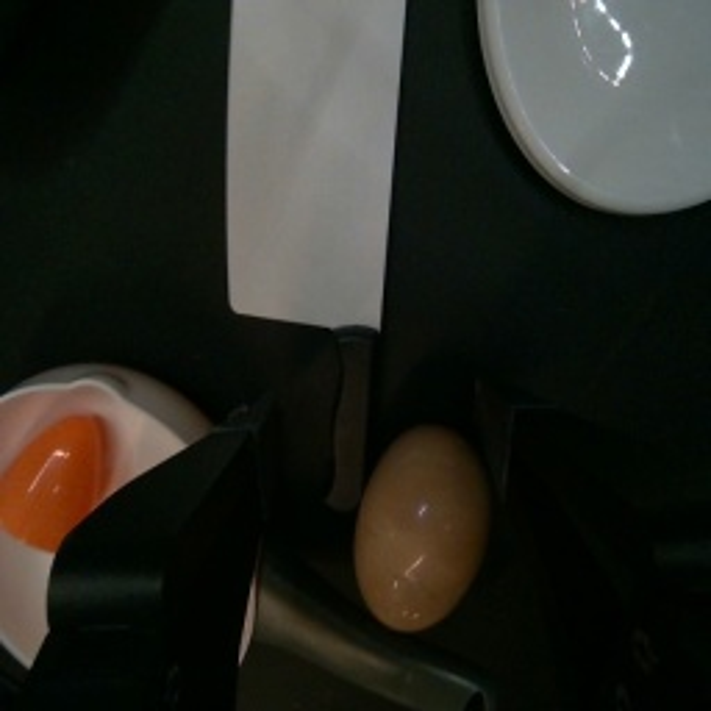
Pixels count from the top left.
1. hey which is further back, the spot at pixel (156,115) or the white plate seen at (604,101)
The spot at pixel (156,115)
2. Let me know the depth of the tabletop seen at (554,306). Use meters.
0.136 meters
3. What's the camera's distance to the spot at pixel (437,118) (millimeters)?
126 millimeters
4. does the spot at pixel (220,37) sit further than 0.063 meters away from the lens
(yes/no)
Yes
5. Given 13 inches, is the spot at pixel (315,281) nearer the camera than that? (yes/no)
Yes
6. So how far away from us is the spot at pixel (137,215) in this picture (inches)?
5.7 inches
